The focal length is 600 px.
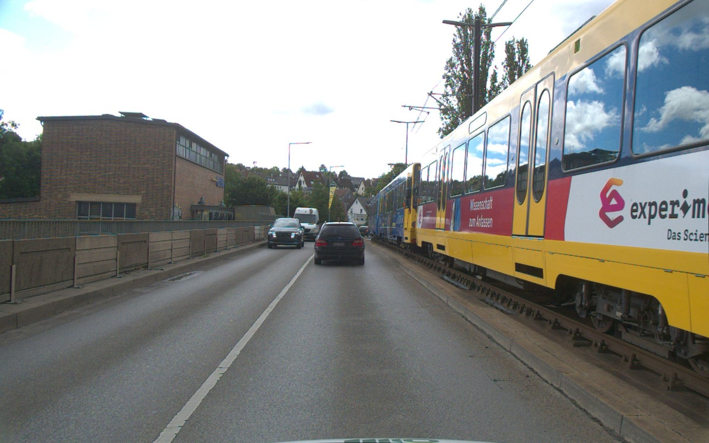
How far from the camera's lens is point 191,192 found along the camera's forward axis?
185 feet

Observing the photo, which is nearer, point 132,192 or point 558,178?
point 558,178

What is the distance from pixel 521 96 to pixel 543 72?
3.22 ft

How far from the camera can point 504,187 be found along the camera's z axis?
951 centimetres

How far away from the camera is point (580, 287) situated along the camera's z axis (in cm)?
709

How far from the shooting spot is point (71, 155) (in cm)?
4996

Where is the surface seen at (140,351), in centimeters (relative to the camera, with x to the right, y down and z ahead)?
(-264, 153, 717)

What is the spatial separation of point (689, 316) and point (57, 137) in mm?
53248

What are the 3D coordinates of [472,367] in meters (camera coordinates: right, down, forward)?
(1.23, 1.55, 6.50)

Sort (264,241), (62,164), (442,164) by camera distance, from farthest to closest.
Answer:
(62,164)
(264,241)
(442,164)

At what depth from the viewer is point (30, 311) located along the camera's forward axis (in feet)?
28.0

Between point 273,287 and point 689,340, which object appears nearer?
point 689,340

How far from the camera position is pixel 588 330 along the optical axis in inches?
297

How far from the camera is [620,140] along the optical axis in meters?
5.88

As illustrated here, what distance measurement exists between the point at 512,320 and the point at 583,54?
3.59m

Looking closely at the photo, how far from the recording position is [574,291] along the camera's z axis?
7.26 meters

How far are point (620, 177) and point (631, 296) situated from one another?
4.16 feet

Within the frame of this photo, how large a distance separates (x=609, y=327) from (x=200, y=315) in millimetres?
6220

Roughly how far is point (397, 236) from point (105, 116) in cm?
3277

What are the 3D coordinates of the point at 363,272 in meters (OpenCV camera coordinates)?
(0.09, 1.60, 18.32)

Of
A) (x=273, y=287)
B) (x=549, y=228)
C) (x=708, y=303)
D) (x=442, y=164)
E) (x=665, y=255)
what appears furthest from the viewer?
(x=442, y=164)

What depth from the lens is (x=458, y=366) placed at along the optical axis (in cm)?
658

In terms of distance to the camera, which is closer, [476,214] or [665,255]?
[665,255]
